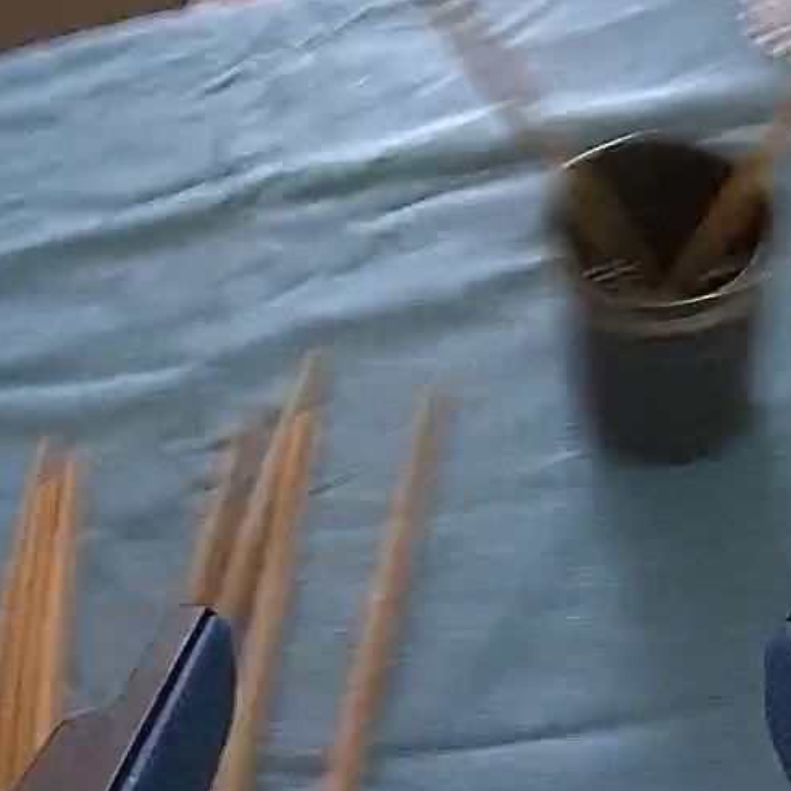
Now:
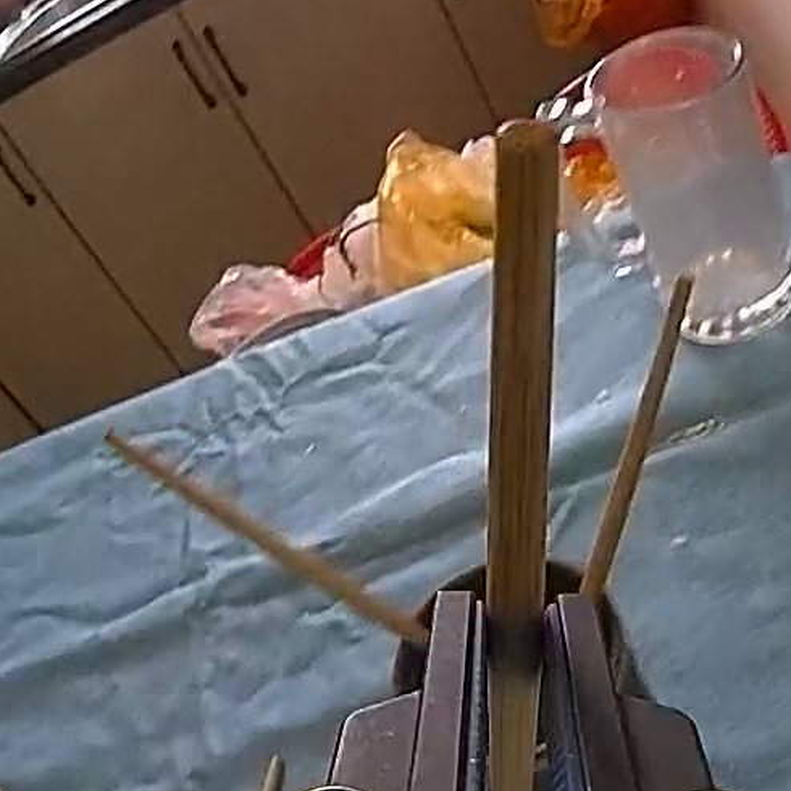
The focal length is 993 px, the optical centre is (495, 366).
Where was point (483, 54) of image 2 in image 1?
out of view
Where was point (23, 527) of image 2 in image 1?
[27, 122]
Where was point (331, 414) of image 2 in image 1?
[390, 53]
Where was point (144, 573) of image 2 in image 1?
[167, 171]
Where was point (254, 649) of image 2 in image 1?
[294, 246]
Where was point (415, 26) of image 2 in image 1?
out of view
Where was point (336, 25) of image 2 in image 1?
out of view
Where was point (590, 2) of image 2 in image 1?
out of view
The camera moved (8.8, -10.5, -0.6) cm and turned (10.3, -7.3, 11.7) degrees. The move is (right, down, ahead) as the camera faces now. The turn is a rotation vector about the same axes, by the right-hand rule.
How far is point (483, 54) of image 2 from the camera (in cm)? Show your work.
Match in image 1: out of view, so can't triangulate
Depth by eye ≈ 149.0 cm
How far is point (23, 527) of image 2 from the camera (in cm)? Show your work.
Match in image 1: (27, 122)
Lens distortion: too large to triangulate
Depth by eye ≈ 63.6 cm
